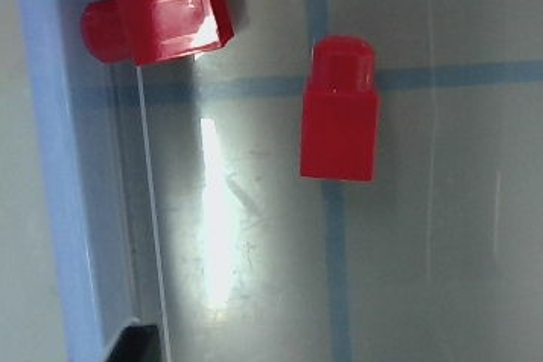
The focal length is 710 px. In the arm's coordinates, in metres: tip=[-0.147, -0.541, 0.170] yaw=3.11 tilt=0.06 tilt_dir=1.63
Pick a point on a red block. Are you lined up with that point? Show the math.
Red block: pixel (341, 105)
Going straight down, the gripper lands at: (348, 169)
Gap right in the image ≈ -0.003 m
Gap up in the image ≈ 0.027 m
Image right, in the arm's axes = (cos(yaw), sin(yaw)) = (cos(3.11), sin(3.11)) = (-1.000, 0.032)
Image up, in the arm's axes = (-sin(yaw), cos(yaw)) = (-0.032, -1.000)
Move = gap right * image right + gap up * image up = -0.003 * (-1.000, 0.032) + 0.027 * (-0.032, -1.000) = (0.002, -0.027) m
Target = tip + move = (-0.147, -0.541) + (0.002, -0.027) = (-0.145, -0.568) m
Distance to move = sqrt(0.002^2 + (-0.027)^2) = 0.027 m
Lined up (within 0.02 m)? 0.027 >= 0.02, so no
